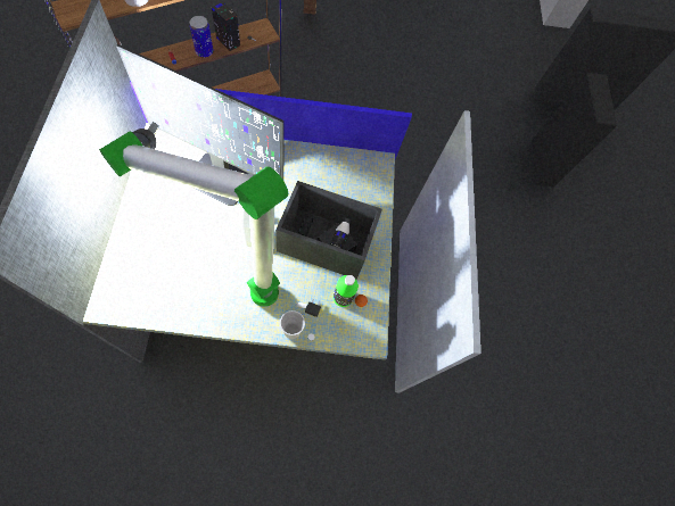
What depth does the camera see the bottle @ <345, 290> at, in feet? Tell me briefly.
The scene depth at the bottle @ <345, 290> is 4.5 feet.
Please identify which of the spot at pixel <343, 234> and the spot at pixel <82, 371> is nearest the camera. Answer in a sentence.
Weighing the spot at pixel <343, 234> against the spot at pixel <82, 371> for camera distance, the nearer is the spot at pixel <343, 234>.
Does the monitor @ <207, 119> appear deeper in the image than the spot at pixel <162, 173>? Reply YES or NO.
YES
